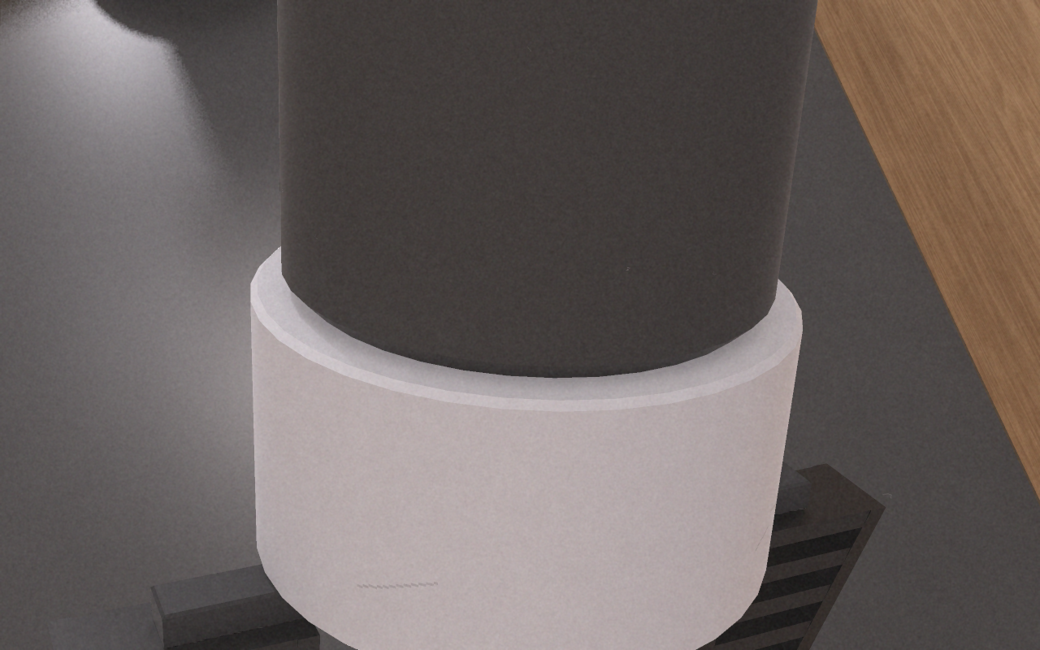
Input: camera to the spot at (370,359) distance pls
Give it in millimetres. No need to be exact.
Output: I'd estimate 172 millimeters.
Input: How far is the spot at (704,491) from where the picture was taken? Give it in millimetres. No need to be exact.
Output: 177 millimeters, roughly.
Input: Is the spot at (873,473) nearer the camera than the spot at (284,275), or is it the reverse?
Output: The spot at (284,275) is in front.
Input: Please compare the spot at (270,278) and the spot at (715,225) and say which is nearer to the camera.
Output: Looks like the spot at (715,225).
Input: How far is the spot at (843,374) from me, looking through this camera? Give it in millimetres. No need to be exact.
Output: Close to 467 millimeters.
